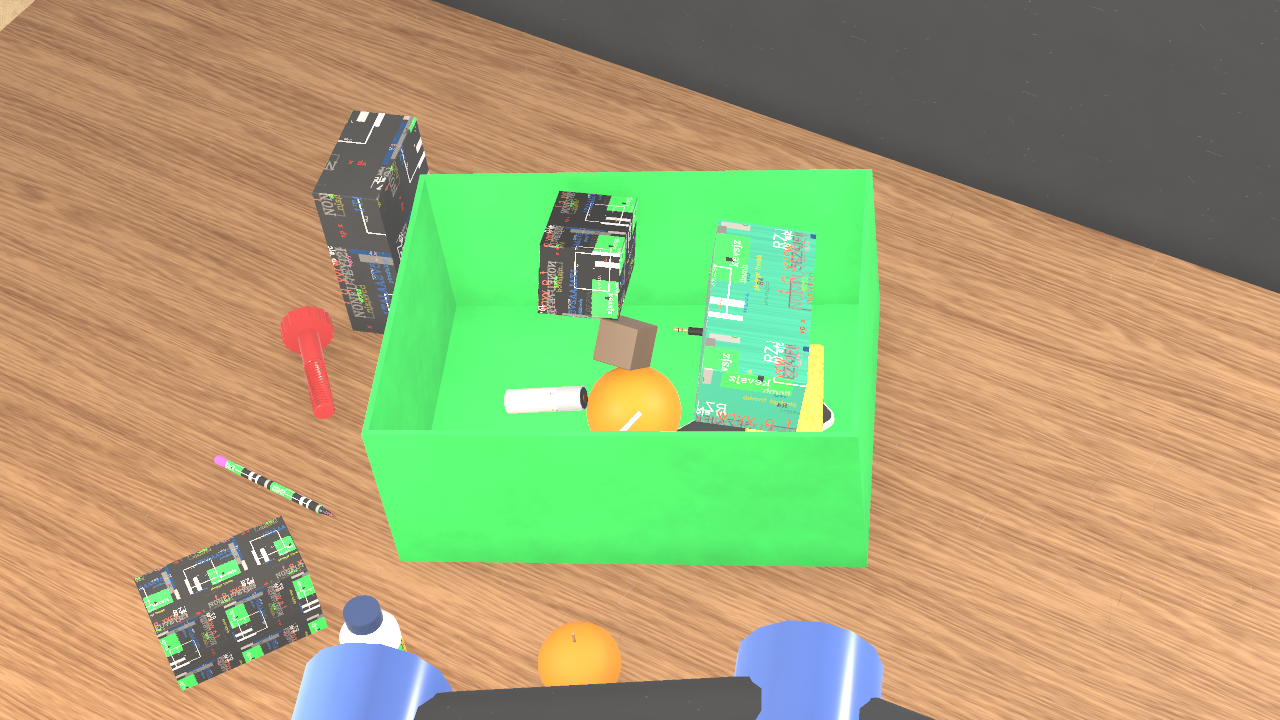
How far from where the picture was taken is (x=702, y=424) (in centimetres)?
214.1

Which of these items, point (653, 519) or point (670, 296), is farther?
point (670, 296)

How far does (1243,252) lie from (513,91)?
754mm

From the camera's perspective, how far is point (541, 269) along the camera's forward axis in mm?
2063

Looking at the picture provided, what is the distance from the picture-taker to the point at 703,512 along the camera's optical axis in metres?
2.00

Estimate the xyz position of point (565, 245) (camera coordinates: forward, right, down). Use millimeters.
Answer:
(2053, -63, -96)

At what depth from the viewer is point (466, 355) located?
223.9 cm

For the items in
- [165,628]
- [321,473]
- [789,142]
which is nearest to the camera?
[165,628]

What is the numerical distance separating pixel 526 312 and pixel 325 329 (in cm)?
18.6

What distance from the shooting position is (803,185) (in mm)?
2119

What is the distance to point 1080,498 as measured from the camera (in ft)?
6.74

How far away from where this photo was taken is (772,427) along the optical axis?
79.79 inches

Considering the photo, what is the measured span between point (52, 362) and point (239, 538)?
383 mm

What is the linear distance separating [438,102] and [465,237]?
312 mm

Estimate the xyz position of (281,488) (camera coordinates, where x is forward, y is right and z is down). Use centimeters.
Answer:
(215.1, -31.6, 11.3)

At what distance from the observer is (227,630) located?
2.00m

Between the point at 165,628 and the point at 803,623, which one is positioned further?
the point at 165,628
